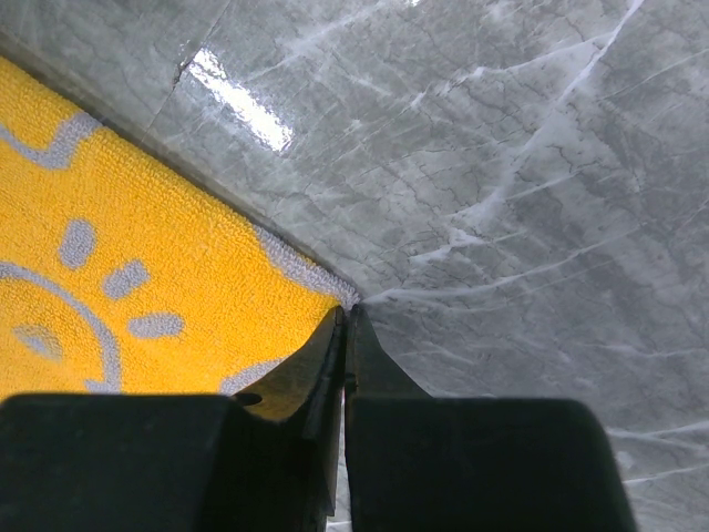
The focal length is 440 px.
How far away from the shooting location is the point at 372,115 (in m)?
0.121

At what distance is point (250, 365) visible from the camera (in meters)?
0.163

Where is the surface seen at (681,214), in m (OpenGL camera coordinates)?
(0.087, 0.013, -0.118)

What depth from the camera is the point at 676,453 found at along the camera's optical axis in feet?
0.502

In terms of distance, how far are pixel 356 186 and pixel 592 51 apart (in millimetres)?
69

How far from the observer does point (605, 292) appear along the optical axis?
13.1cm

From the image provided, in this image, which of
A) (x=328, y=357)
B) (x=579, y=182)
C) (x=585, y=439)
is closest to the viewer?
(x=585, y=439)

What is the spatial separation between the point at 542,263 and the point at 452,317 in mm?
33

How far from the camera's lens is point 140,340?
0.165 m

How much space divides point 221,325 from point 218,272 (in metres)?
0.022

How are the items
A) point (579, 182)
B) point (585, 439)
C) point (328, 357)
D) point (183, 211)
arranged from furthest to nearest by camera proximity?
point (183, 211) > point (579, 182) > point (328, 357) > point (585, 439)

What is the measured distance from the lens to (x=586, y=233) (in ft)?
0.409

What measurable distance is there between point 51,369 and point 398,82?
0.583 feet

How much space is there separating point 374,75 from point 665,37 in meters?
0.070

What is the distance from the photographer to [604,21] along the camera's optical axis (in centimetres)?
10.2

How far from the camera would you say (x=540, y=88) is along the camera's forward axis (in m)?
0.111

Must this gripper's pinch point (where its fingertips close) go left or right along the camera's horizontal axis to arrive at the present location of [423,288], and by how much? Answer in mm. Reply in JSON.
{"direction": "right", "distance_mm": 25}

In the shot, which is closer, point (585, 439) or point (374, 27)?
point (585, 439)

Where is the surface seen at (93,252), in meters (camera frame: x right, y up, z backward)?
(-0.094, 0.004, -0.150)

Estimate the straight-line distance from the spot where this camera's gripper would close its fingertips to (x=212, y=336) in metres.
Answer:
0.052

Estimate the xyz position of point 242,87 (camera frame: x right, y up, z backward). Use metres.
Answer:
(-0.034, 0.050, -0.124)

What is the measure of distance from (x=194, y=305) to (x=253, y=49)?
0.087 metres

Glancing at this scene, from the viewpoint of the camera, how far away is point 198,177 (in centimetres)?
13.8

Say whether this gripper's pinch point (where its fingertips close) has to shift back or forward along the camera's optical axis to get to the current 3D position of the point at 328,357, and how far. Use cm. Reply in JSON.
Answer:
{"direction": "back", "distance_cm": 5.1}

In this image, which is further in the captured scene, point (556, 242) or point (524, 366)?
point (524, 366)

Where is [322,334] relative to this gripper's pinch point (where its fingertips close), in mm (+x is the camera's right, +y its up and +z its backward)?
(-5, 0, 35)
